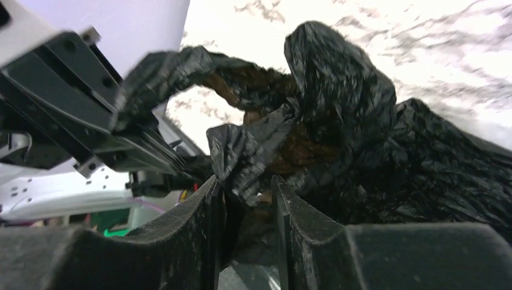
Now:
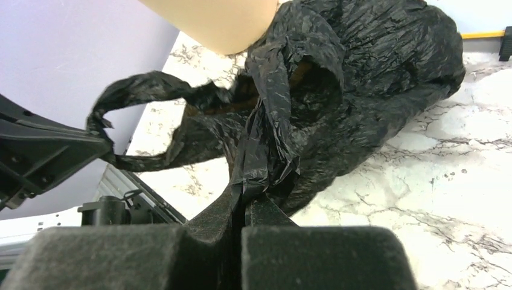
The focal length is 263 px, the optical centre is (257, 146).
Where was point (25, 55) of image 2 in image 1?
[47, 12]
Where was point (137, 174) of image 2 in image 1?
[179, 126]
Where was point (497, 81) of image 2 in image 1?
out of view
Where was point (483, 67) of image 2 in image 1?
out of view
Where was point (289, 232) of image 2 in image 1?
on the gripper
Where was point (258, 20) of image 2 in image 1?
out of view
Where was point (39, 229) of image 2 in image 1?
[91, 187]
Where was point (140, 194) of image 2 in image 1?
[181, 144]
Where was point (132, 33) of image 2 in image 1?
out of view
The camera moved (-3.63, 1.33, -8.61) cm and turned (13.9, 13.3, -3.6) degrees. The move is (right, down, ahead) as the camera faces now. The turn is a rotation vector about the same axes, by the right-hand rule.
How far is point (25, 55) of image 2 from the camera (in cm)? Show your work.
In image 1: (47, 12)
Lens distortion: small
With the camera's turn undone = (47, 12) rotated by (-13.9, -13.3, 3.6) degrees = (-36, 48)
Shift in x = -36 - 25 = -61 px
Pixels from centre = -36 - 257 = -293 px
Depth = (focal length × move right - pixels from centre × move ahead) / shift = (263 × (-3.63) - (-293) × (-8.61)) / (-61) = (-954.69 - 2522.73) / (-61) = -3477.42 / (-61) = 57.0 cm
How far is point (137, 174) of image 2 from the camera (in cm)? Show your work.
In image 1: (179, 126)
Lens distortion: small
With the camera's turn undone = (179, 126) rotated by (-13.9, -13.3, 3.6) degrees = (104, 184)
Shift in x = 104 - 137 = -33 px
Pixels from centre = 104 - 257 = -153 px
Depth = (focal length × move right - pixels from centre × move ahead) / shift = (263 × (-3.63) - (-153) × (-8.61)) / (-33) = (-954.69 - 1317.33) / (-33) = -2272.02 / (-33) = 68.8 cm
